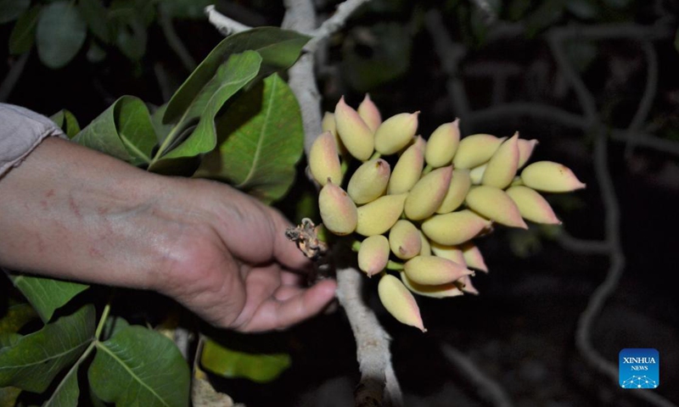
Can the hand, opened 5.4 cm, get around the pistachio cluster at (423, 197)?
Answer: no
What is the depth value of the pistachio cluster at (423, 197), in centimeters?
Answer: 40.7 cm
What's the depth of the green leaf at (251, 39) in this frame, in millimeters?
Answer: 432 mm
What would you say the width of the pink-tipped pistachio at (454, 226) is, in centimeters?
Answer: 1.4 cm
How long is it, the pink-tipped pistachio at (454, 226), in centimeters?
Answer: 3.0 cm
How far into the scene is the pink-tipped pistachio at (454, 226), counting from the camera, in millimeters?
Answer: 419 mm
